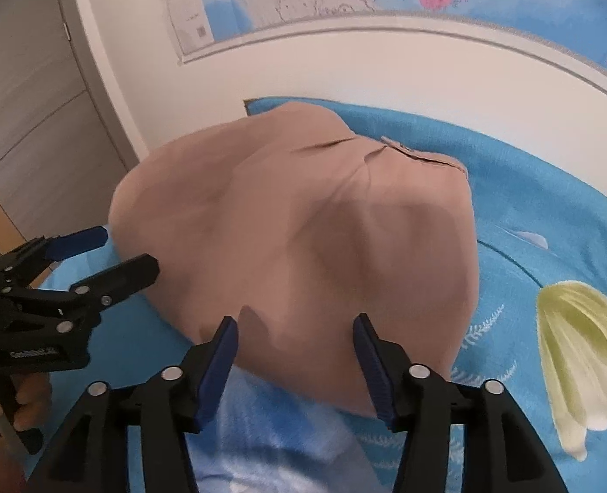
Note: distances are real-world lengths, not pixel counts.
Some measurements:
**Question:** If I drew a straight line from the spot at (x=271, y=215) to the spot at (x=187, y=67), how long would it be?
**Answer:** 46.3 cm

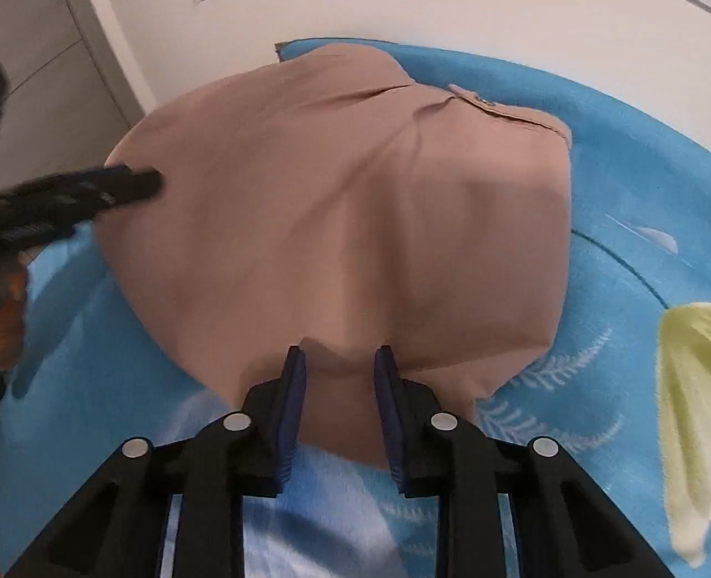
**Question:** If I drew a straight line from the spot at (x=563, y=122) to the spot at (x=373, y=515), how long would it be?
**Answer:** 23.0 cm

